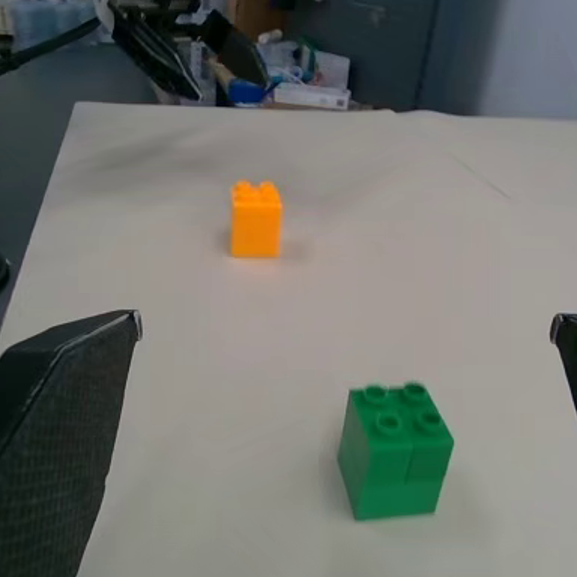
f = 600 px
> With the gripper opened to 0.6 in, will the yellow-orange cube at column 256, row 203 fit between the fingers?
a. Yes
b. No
b.
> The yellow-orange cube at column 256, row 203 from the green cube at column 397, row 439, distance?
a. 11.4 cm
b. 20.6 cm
b.
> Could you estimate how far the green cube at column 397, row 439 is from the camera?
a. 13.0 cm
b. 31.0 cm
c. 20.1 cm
c.
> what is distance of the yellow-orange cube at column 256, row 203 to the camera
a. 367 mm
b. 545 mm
a.
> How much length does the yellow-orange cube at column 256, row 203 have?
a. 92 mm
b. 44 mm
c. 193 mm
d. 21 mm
b.
